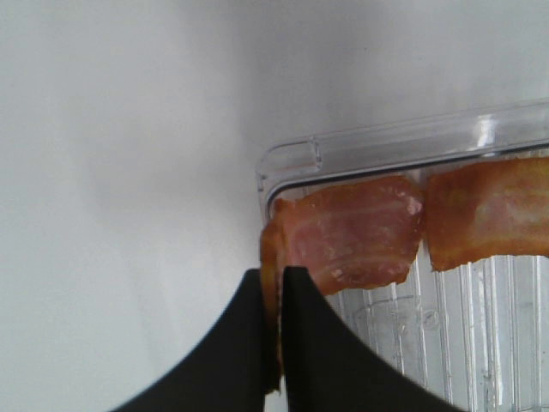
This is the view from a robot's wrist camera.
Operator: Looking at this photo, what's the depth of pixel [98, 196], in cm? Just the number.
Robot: 18.0
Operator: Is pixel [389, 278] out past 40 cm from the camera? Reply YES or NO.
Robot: NO.
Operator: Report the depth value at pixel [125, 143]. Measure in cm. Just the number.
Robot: 17.6
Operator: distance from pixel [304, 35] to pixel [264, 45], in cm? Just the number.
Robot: 1.7
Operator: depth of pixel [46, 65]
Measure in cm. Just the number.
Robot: 16.8
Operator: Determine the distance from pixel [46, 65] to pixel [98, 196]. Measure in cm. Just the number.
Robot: 5.5
